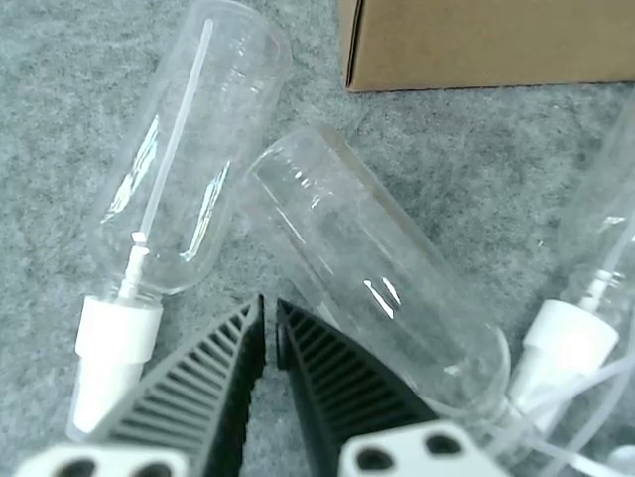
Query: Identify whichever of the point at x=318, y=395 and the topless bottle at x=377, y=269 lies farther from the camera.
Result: the topless bottle at x=377, y=269
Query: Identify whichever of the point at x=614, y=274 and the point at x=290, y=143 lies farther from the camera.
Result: the point at x=290, y=143
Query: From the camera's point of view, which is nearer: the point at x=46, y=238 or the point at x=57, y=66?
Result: the point at x=46, y=238
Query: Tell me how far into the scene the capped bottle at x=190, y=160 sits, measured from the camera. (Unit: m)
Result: 0.186m
